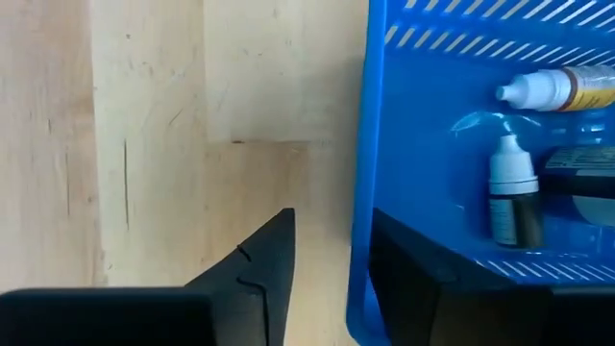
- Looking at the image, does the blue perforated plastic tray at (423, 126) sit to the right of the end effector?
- yes
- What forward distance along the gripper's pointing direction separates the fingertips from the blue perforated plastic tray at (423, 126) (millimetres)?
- 43 mm
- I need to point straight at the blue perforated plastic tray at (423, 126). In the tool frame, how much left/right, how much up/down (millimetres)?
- 42 mm right, 26 mm up
